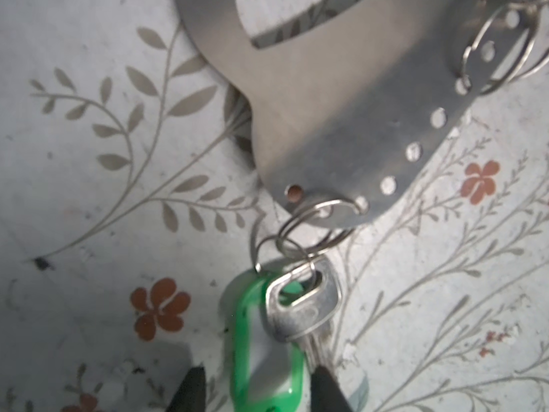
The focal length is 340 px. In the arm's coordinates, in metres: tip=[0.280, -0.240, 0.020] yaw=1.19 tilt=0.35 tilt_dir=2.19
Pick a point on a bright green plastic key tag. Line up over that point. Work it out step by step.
Bright green plastic key tag: at (261, 362)
Where the gripper would land: (250, 378)
Gap right in the image ~ 0.004 m
Gap up in the image ~ 0.004 m
Image right, in the arm's axes = (cos(yaw), sin(yaw)) = (cos(1.19), sin(1.19)) = (0.372, 0.928)
Image up, in the arm's axes = (-sin(yaw), cos(yaw)) = (-0.928, 0.372)
Move = gap right * image right + gap up * image up = 0.004 * (0.372, 0.928) + 0.004 * (-0.928, 0.372) = (-0.002, 0.005) m
New position = tip + move = (0.280, -0.240) + (-0.002, 0.005) = (0.278, -0.235) m
Length of the move = sqrt((-0.002)**2 + 0.005**2) = 0.005 m
Lined up before the move (within 0.02 m)? 0.005 < 0.02, so yes
